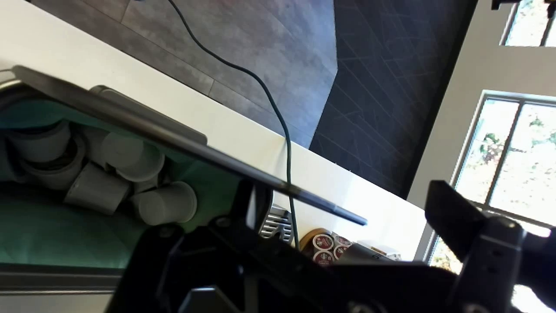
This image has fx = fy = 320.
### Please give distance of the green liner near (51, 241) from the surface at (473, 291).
Best guess: 0.266 metres.

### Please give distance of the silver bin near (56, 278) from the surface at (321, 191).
Best guess: 0.637 metres.

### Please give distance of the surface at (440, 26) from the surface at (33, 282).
Best guess: 3.838 metres.

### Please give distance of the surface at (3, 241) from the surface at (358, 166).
Best guess: 2.735 metres.

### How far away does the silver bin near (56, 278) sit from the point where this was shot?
The silver bin near (56, 278) sits about 0.199 metres away.

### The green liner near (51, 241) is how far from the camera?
Somewhere near 0.233 metres.

